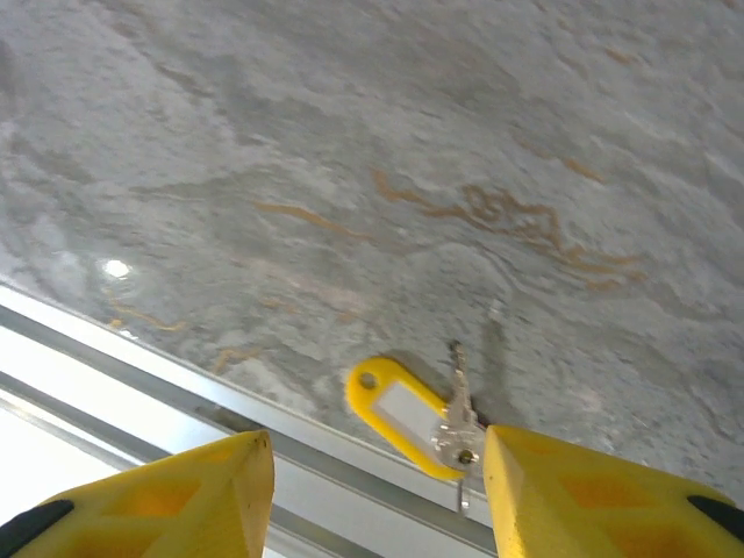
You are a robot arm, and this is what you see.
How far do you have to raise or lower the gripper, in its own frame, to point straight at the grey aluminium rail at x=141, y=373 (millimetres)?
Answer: Down by 33 mm.
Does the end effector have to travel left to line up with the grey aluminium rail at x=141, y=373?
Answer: Yes.
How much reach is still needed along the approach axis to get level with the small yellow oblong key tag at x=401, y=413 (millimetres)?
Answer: 43 mm.
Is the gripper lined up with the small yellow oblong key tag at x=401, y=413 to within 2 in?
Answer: Yes.
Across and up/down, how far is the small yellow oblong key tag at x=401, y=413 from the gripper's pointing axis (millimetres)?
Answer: Right by 8 mm, then down by 28 mm.
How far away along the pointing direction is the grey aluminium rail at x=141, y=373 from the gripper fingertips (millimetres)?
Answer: 71 mm.
